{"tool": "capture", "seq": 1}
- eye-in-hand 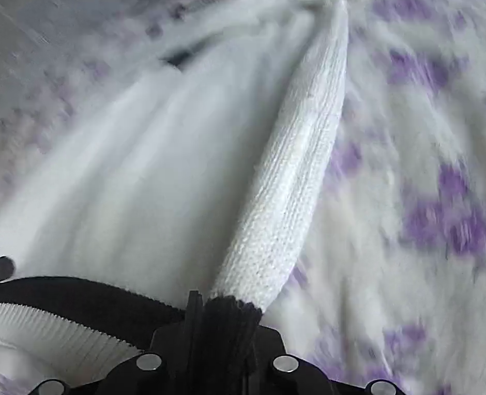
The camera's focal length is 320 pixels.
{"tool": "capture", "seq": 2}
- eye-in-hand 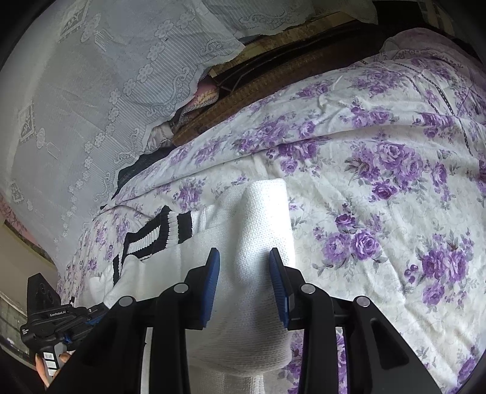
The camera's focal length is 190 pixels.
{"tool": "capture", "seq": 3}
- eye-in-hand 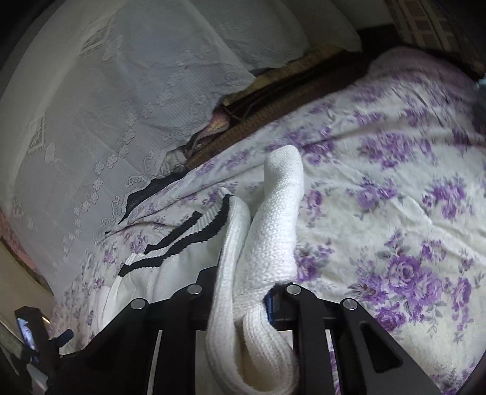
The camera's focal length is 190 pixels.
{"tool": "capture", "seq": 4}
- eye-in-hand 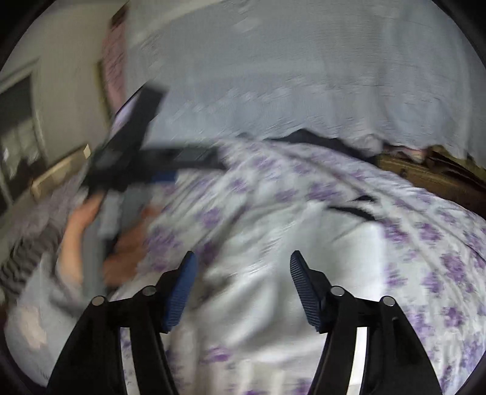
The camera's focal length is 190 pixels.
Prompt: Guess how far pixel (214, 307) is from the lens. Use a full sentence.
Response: The image puts pixel (214, 307) at a depth of 7.5 in.

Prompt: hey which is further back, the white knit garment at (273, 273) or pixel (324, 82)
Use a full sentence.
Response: Between the white knit garment at (273, 273) and pixel (324, 82), the object deeper in the scene is pixel (324, 82).

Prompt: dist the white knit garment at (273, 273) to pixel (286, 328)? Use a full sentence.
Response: The Euclidean distance from the white knit garment at (273, 273) to pixel (286, 328) measures 2.8 in.

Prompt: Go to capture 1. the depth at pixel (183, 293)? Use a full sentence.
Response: Pixel (183, 293) lies at roughly 5.9 in from the camera.

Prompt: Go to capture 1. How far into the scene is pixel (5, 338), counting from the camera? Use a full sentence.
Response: Relative to the camera, pixel (5, 338) sits at a depth of 6.1 in.

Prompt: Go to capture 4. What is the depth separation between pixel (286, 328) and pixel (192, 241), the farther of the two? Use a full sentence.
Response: Taking pixel (286, 328) as the reference, pixel (192, 241) is farther away by 4.5 in.

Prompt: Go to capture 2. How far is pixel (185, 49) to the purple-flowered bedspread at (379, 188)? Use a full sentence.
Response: distance from pixel (185, 49) to the purple-flowered bedspread at (379, 188) is roughly 17.9 in

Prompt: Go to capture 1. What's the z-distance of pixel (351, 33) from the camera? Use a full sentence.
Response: The estimated depth of pixel (351, 33) from the camera is 8.5 in.

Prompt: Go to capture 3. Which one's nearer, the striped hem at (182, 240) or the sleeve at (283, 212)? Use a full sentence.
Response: Out of the striped hem at (182, 240) and the sleeve at (283, 212), closest to the camera is the sleeve.

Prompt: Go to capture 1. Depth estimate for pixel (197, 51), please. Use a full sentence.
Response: The depth of pixel (197, 51) is 12.1 in.

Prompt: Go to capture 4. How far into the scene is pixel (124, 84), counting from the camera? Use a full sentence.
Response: The distance from the camera to pixel (124, 84) is 27.7 in.

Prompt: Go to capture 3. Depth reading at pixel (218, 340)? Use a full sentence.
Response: Relative to the camera, pixel (218, 340) sits at a depth of 2.5 in.

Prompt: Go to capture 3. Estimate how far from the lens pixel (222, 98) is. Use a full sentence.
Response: In camera coordinates, pixel (222, 98) has a depth of 17.2 in.

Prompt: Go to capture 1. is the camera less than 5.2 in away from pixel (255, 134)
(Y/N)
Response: N

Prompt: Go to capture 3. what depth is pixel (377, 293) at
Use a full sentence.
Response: From where the picture was taken, pixel (377, 293) is about 3.6 in away.

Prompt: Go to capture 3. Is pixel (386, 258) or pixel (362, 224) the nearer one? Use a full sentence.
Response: From the camera's viewpoint, the closer of pixel (386, 258) and pixel (362, 224) is pixel (386, 258).

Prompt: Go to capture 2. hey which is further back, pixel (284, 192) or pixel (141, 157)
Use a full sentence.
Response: Seen from the camera, of pixel (284, 192) and pixel (141, 157) the further one is pixel (141, 157).

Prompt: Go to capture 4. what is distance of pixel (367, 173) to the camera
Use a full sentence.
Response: From where the picture was taken, pixel (367, 173) is about 12.8 in away.

